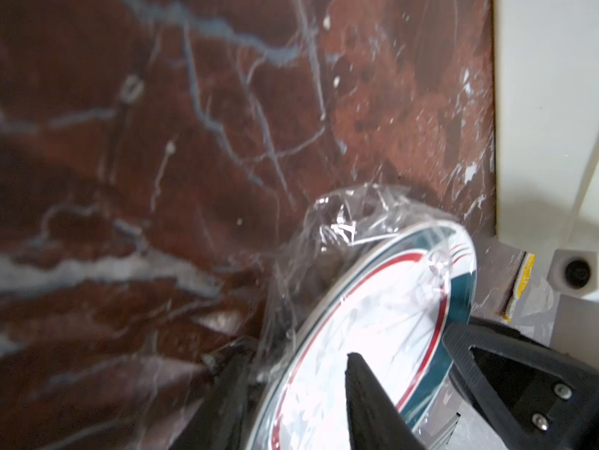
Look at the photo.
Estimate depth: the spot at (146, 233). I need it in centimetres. 6.2 cm
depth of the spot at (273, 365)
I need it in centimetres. 10.0 cm
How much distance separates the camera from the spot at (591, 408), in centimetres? 14.1 cm
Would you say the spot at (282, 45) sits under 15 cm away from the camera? yes
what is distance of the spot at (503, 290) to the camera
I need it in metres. 0.477 m
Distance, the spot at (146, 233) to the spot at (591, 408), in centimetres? 23.3 cm
